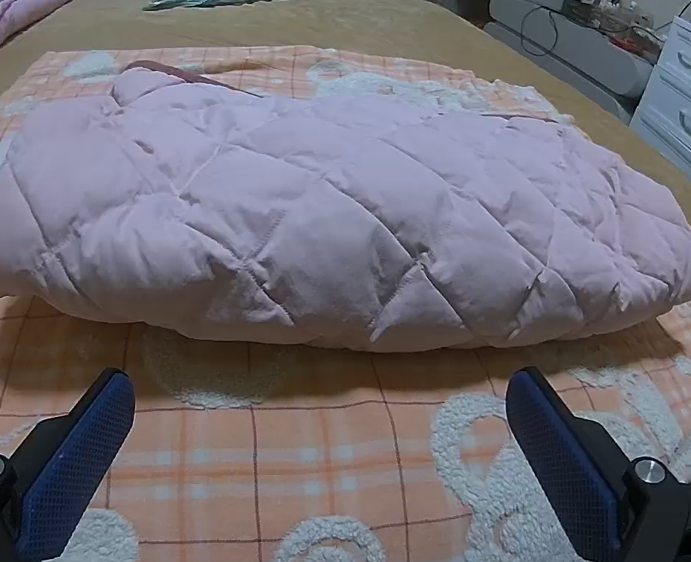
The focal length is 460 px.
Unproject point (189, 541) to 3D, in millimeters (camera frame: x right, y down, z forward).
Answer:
(-78, 137, 201)

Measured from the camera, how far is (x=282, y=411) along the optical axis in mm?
262

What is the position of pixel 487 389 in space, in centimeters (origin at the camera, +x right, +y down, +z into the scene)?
(9.8, 7.6, 30.2)

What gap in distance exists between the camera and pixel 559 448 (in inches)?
3.42

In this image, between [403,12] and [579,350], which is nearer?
[579,350]

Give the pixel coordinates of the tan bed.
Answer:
(393, 13)

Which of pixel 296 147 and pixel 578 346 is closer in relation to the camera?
pixel 296 147

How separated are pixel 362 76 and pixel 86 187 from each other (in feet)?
1.978

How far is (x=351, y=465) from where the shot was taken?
0.248m

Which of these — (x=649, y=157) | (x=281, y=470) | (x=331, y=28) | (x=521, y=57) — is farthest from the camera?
(x=521, y=57)

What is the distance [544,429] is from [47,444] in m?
0.107

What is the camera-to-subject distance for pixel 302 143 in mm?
285

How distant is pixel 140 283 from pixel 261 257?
0.064 m

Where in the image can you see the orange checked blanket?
(244,489)

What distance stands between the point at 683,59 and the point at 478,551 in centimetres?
174.8

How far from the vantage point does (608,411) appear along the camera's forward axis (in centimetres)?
30.1

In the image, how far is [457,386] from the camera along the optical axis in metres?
0.300

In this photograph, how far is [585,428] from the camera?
8.7 centimetres

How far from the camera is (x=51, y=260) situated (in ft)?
0.652
